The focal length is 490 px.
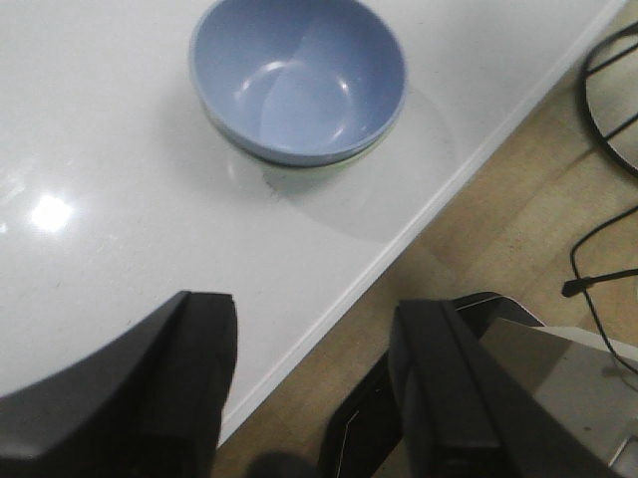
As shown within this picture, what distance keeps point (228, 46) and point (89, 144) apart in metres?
0.127

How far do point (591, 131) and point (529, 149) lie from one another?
0.174 metres

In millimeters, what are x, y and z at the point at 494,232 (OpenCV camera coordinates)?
(420, 38, 1176)

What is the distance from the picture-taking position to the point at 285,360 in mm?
315

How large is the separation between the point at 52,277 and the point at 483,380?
0.318 meters

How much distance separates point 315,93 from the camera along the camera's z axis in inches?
14.40

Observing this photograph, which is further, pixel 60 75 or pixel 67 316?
pixel 60 75

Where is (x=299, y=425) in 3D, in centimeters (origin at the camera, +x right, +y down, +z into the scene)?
(-4.3, 44.3, 104.1)

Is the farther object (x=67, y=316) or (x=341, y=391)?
(x=341, y=391)

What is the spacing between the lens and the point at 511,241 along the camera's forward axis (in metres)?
1.171

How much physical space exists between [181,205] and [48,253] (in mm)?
93

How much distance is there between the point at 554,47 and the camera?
393 mm

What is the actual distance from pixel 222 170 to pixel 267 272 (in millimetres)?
82

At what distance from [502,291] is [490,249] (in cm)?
10.0

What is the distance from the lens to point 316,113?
367 millimetres

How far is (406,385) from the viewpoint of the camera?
3.81 inches

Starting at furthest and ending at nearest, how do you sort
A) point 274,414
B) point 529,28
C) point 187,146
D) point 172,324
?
point 274,414 > point 529,28 > point 187,146 > point 172,324

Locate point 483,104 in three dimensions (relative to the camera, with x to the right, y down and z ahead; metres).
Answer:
(0.126, -0.086, 0.376)

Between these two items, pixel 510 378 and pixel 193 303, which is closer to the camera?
pixel 510 378

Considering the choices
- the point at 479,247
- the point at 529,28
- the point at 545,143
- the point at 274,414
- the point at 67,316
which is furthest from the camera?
the point at 545,143

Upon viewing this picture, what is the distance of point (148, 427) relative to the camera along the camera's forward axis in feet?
0.256

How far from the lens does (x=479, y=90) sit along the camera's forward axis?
1.246 feet

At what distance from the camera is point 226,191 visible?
13.76 inches
